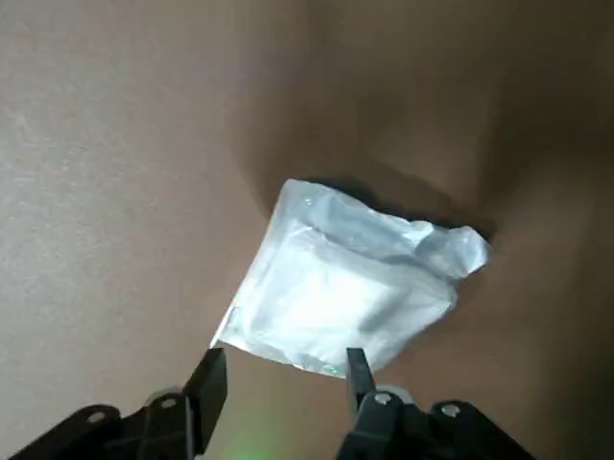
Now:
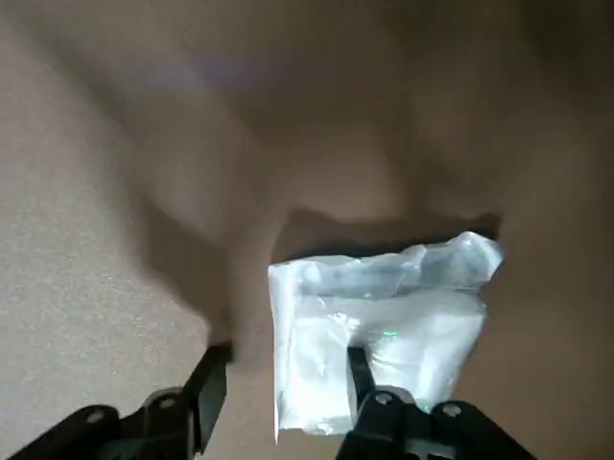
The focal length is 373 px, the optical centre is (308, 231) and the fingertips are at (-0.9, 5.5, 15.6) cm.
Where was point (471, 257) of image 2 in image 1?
[462, 250]
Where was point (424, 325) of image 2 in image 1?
[397, 294]
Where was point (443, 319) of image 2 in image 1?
[417, 295]
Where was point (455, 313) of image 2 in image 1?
[428, 293]
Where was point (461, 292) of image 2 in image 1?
[441, 278]
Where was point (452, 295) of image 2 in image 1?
[432, 277]
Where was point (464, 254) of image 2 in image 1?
[458, 245]
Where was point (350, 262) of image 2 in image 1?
[363, 209]
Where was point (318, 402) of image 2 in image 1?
[269, 332]
